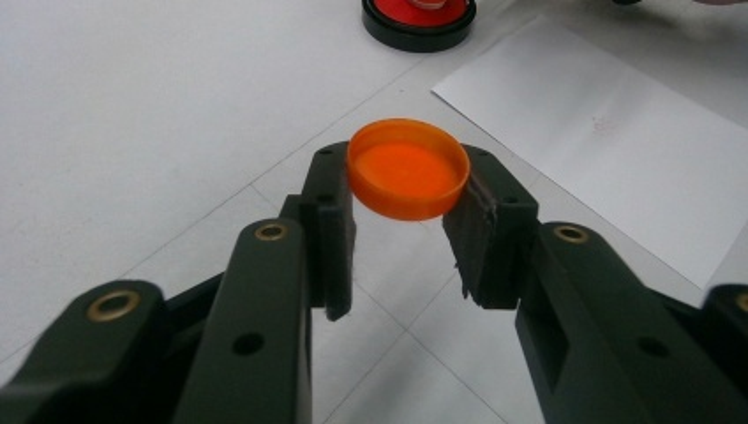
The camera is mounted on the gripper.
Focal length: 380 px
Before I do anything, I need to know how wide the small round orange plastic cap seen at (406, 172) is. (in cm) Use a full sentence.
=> Width-wise, the small round orange plastic cap seen at (406, 172) comes in at 3.2 centimeters.
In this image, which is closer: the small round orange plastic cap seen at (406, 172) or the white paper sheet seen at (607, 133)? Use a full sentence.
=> Of the small round orange plastic cap seen at (406, 172) and the white paper sheet seen at (607, 133), the shallower in depth is the small round orange plastic cap.
